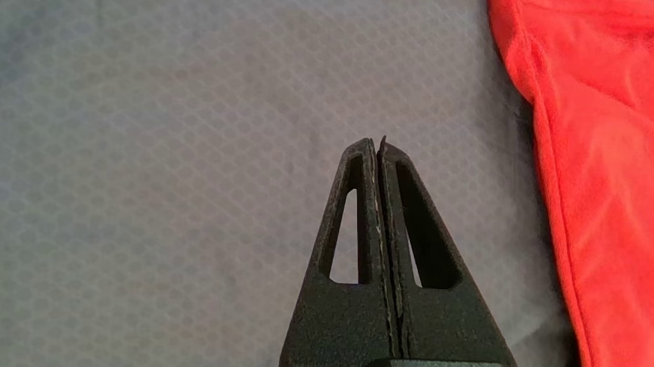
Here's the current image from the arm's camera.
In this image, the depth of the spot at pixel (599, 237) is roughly 256 millimeters.
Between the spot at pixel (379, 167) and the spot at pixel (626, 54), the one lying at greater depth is the spot at pixel (626, 54).
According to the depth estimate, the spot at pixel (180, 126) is 214 millimeters from the camera.
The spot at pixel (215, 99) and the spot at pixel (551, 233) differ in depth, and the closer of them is the spot at pixel (215, 99).
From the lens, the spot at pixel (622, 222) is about 259 millimeters away.
